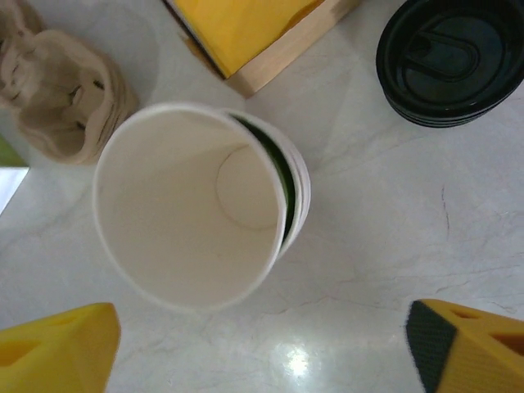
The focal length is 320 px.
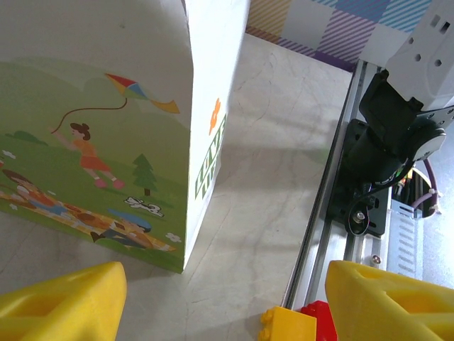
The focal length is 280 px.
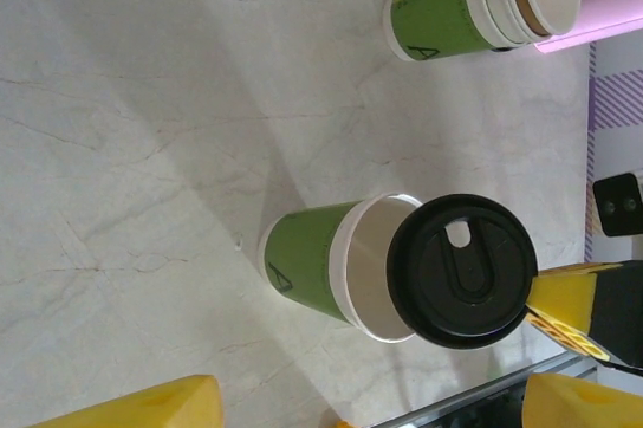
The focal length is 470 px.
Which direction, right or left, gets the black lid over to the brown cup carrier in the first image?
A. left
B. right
A
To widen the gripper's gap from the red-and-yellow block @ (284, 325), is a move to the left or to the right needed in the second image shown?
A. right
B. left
B
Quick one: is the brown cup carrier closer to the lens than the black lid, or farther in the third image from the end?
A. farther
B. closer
A
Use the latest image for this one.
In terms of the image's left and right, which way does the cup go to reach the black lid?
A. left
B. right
B
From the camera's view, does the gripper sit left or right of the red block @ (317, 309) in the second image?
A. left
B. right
A
